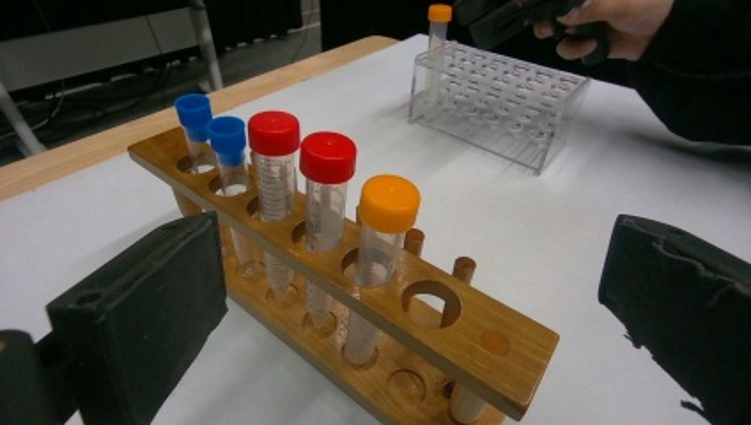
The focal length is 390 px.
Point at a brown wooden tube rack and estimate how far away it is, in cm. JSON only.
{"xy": [475, 344], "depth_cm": 13.5}
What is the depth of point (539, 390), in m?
0.210
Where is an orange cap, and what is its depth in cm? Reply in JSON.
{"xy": [390, 195], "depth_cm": 13.3}
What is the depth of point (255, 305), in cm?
22.7
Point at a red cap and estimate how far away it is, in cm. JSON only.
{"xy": [326, 149], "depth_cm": 14.2}
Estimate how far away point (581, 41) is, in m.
0.358
